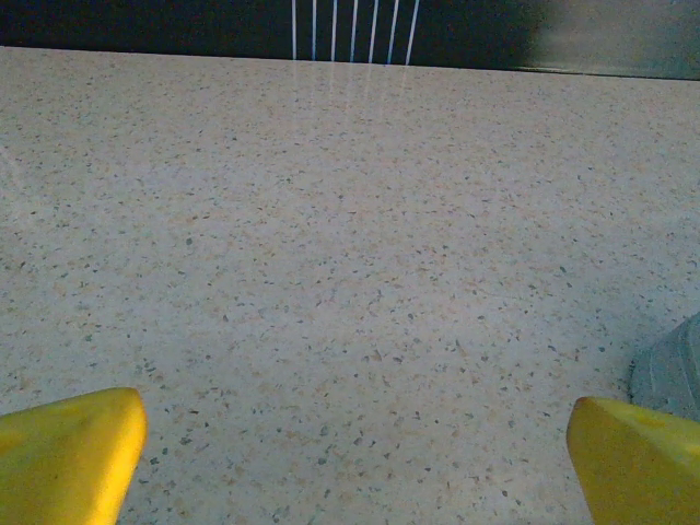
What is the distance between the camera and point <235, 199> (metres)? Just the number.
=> 0.261
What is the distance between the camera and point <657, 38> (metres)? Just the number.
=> 0.421
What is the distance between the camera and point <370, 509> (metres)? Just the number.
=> 0.153
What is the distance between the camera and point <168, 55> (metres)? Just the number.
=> 0.392
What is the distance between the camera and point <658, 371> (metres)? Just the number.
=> 0.182
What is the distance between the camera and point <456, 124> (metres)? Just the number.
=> 0.346
